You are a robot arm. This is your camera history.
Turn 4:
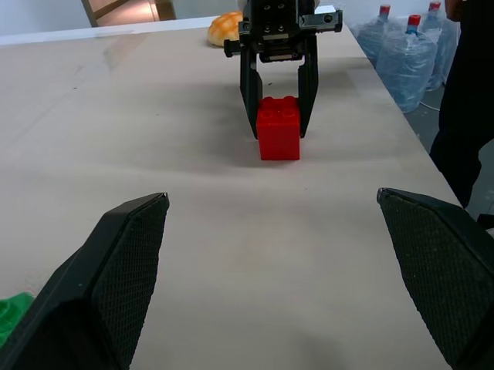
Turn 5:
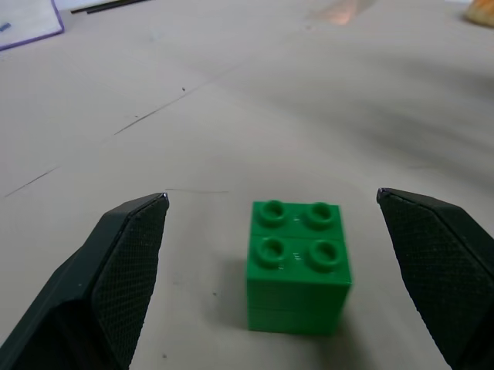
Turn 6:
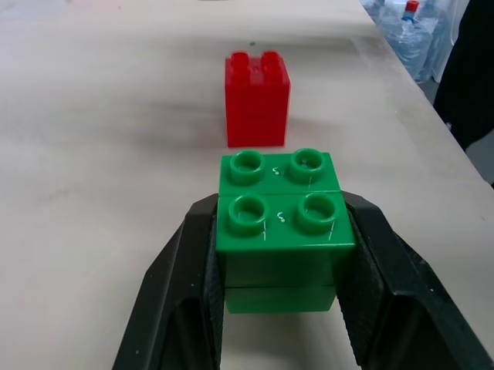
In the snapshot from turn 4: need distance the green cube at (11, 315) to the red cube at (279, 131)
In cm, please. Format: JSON {"value_cm": 18}
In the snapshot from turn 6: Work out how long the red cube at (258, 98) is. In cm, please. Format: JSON {"value_cm": 5}
